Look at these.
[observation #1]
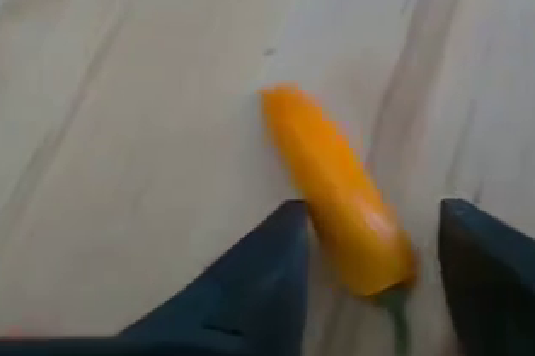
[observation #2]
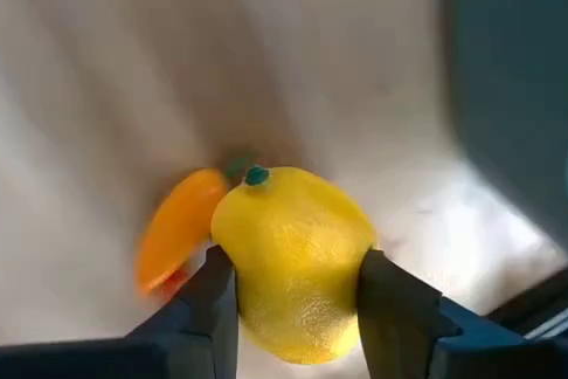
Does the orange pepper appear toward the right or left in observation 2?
left
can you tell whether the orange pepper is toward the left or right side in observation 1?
right
